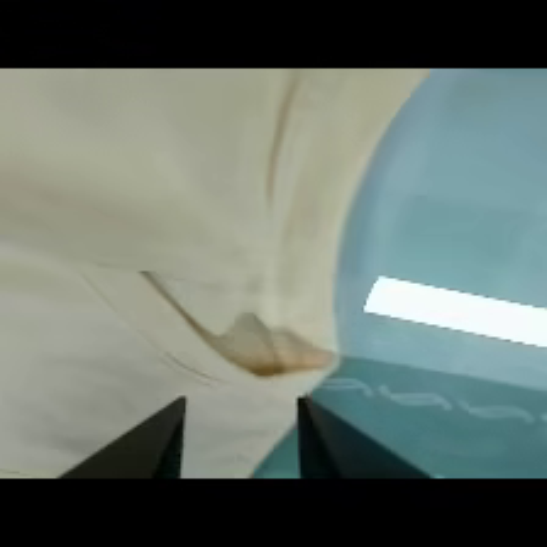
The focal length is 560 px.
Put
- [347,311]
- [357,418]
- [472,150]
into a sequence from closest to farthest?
[472,150] → [347,311] → [357,418]

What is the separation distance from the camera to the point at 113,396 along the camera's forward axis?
0.291m

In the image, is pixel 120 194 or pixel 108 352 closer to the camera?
pixel 120 194

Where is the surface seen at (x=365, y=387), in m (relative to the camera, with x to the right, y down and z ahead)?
(0.058, 0.037, 0.255)

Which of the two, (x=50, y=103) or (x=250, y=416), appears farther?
(x=250, y=416)

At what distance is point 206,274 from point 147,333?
0.048 meters

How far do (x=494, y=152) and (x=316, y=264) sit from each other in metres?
0.071

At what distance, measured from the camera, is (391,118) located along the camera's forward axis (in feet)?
0.553

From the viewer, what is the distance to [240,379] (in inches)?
10.49

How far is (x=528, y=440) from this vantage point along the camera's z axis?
0.262m

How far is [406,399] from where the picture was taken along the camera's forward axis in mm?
256

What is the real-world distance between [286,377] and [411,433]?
70mm

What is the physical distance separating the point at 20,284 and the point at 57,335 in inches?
1.25

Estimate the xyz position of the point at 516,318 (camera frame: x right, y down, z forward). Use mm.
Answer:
(106, 5, 215)

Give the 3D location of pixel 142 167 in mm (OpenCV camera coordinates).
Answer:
(-33, -48, 195)

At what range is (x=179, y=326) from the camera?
24.8 centimetres

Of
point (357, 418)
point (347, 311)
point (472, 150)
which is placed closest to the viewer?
point (472, 150)

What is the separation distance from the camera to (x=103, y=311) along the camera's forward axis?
0.819 feet

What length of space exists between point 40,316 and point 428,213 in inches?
6.84

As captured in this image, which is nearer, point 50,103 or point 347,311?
point 50,103

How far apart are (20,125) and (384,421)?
0.661ft

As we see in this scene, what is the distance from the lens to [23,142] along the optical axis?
19.6 cm

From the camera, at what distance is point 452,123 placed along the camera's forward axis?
0.167 metres
